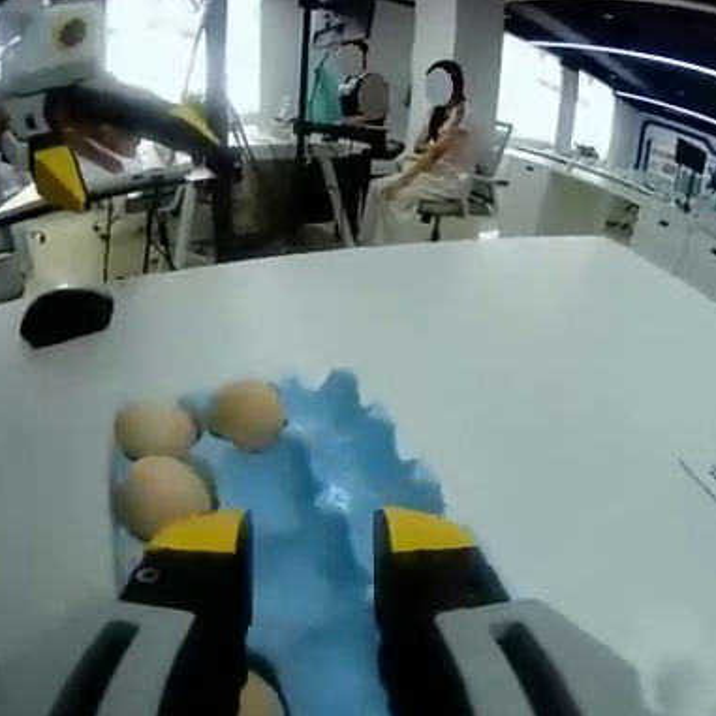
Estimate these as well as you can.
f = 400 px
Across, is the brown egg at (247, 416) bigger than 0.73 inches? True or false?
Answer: true
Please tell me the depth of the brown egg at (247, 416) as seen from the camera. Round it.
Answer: I'd estimate 19 centimeters.
